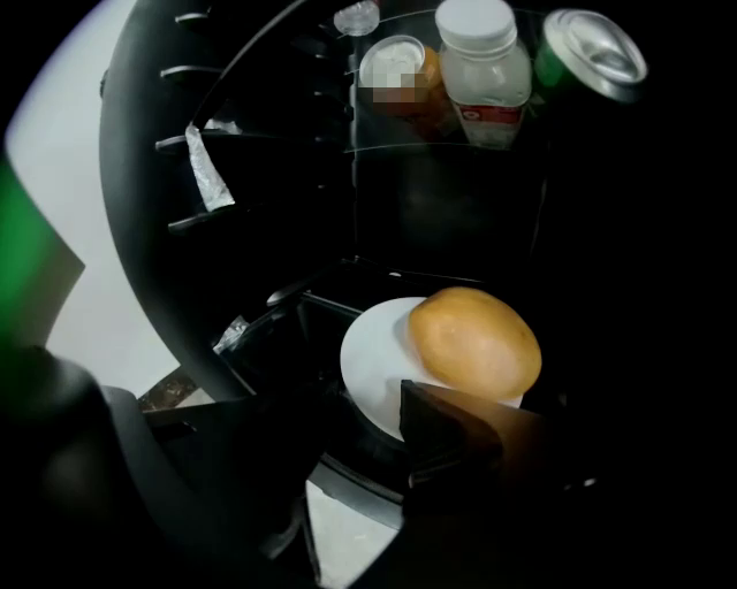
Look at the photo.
1. What's the depth to the spot at column 247, row 339 (cm)?
16.5 centimeters
2. How far is the spot at column 380, row 135 from me, looking through this camera (cm)?
19.6 centimeters
3. How far off is the spot at column 310, row 292 from whoever took this picture (cm)?
22.8 centimeters
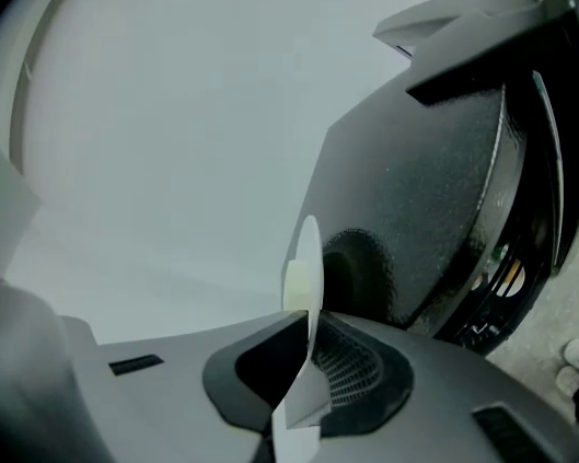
4. What's the depth to the spot at column 220, row 151 (cm)?
37.4 centimeters
5. How far is the spot at column 420, row 215 from me, looking through this camera (cm)?
7.4 centimeters
6. How far off is the spot at column 219, row 262 from whoever took this picture (cm)?
48.6 centimeters
